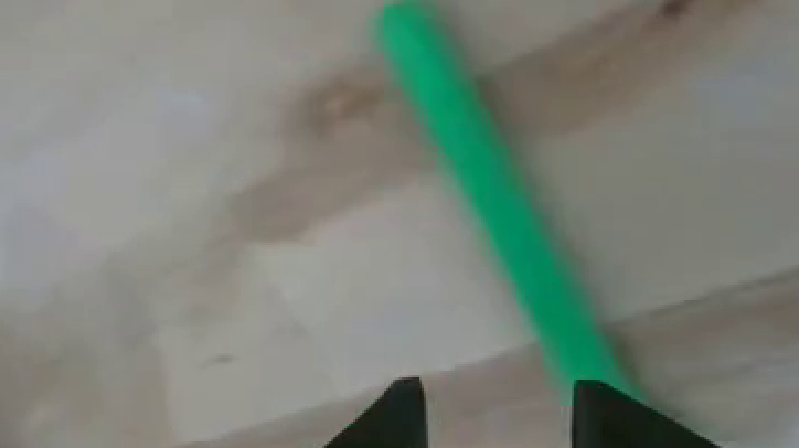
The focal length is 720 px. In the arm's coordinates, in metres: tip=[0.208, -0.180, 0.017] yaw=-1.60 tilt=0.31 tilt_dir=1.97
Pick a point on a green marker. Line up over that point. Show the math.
Green marker: at (486, 186)
Going straight down, the gripper lands at: (520, 321)
Offset right in the picture ~ -0.008 m
Offset up in the picture ~ 0.026 m
Picture right, in the arm's axes = (cos(yaw), sin(yaw)) = (cos(-1.60), sin(-1.60)) = (-0.029, -1.000)
Picture up, in the arm's axes = (-sin(yaw), cos(yaw)) = (1.000, -0.029)
Move = offset right * picture right + offset up * picture up = -0.008 * (-0.029, -1.000) + 0.026 * (1.000, -0.029) = (0.026, 0.007) m
New position = tip + move = (0.208, -0.180) + (0.026, 0.007) = (0.234, -0.173) m
Distance to move = sqrt(0.026**2 + 0.007**2) = 0.027 m
Lined up to begin with (within 0.02 m)? 0.027 >= 0.02, so no
